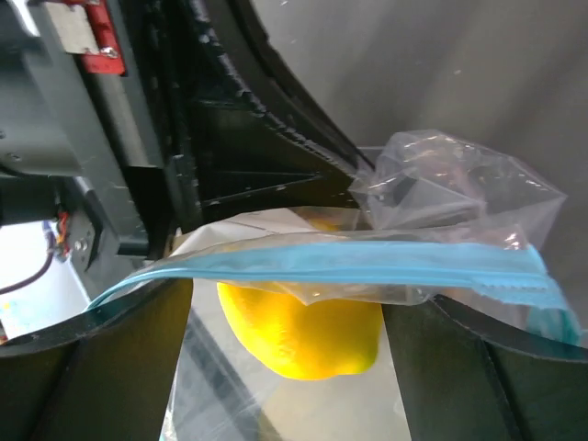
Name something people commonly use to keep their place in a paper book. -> A bookmark
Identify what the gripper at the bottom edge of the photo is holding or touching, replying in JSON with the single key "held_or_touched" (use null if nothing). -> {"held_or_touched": "clear plastic bag with a blue strip"}
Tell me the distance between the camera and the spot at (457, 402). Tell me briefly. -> Close to 8.0 cm.
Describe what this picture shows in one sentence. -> A close-up view shows dark gripper fingers at a clear plastic bag with a blue strip, a rounded yellow-orange object by the bag, and another black robotic arm reaching in from the upper left over a grey surface.
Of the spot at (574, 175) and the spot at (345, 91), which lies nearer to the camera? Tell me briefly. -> The closer one is the spot at (574, 175).
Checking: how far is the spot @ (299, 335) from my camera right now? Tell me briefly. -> Roughly 13.9 cm from the viewpoint.
